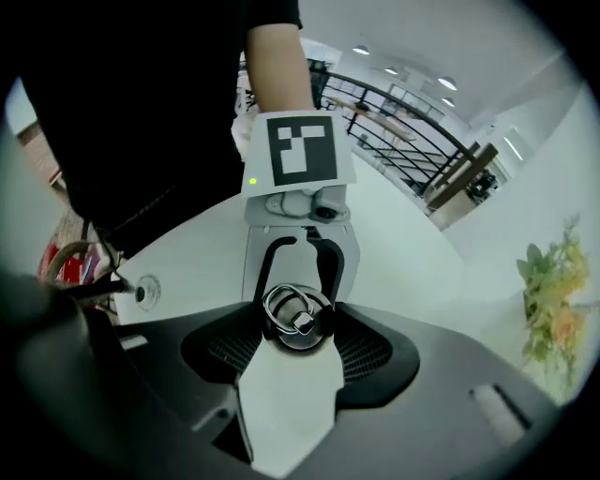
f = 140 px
Operator: i need the depth for the lid at [295, 322]
A rough figure will do.
Robot: About 7 cm.
Operator: Tell me which of the surface at [315, 341] and the surface at [370, 150] sits nearer to the lens.
Robot: The surface at [315, 341].
Operator: Are the camera and the surface at [419, 160] separated by more than 90 cm? Answer yes or no.
Robot: Yes.
Operator: From this vantage point, how far off is the surface at [324, 173]? A rough figure will do.
Robot: About 10 cm.
Operator: Which is nearer to us in this shot, the surface at [268, 247] or the surface at [392, 176]?
Robot: The surface at [268, 247].
Operator: The surface at [408, 193] closer than 300 cm to the lens? Answer yes or no.
Robot: Yes.
